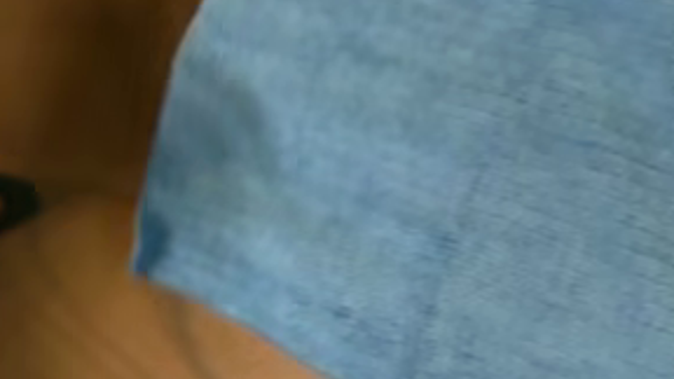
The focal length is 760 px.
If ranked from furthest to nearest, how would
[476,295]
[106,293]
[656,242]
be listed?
[106,293] > [476,295] > [656,242]

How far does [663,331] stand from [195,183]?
217 millimetres

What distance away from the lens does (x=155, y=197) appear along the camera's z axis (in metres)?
0.36

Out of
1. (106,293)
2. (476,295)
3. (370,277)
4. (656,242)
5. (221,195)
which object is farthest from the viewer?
(106,293)

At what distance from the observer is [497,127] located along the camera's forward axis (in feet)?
0.95

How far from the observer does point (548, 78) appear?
11.05 inches

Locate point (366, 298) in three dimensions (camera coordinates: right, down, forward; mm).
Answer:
(13, 44, 308)

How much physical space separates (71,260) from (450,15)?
0.23 metres

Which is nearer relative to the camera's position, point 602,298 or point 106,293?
point 602,298

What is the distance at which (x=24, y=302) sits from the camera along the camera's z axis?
414 mm

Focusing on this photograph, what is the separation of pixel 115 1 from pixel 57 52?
45mm

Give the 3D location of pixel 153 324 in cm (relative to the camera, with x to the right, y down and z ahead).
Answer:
(-8.5, 6.4, 36.7)

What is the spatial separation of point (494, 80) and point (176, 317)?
18.1 cm

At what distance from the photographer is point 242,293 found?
34.1 cm

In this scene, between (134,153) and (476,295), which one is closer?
(476,295)

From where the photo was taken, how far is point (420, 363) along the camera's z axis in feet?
0.95

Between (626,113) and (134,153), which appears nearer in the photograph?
(626,113)

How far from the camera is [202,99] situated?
0.37 m

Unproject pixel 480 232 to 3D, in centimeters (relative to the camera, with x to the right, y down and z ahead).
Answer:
(5.5, 1.7, 28.6)

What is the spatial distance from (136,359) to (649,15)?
27.1 cm

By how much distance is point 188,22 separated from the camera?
0.38m

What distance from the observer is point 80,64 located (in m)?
0.41

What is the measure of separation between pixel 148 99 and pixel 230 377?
5.53 inches
